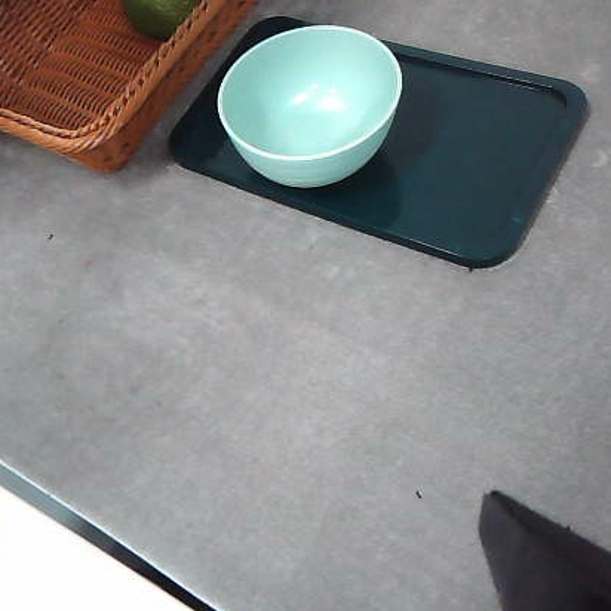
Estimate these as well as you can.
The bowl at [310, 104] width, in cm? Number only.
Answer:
12.1
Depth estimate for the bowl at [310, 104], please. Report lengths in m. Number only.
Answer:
0.493
